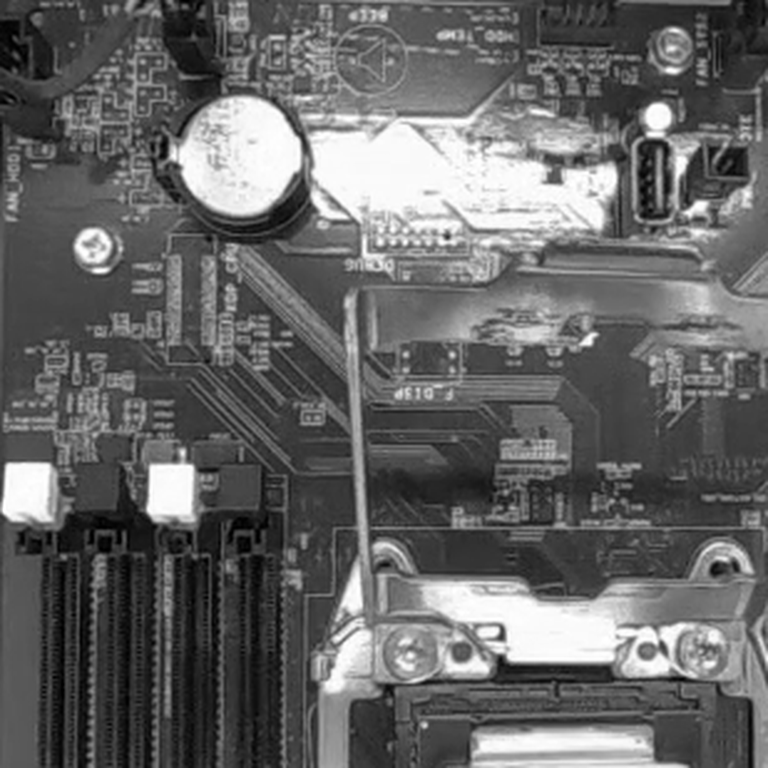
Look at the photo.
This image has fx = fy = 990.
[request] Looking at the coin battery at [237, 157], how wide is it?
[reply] 2.4 centimetres or so.
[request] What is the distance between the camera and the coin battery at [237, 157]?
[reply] It's 15.7 centimetres away.
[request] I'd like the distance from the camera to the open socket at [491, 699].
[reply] Around 15.6 centimetres.
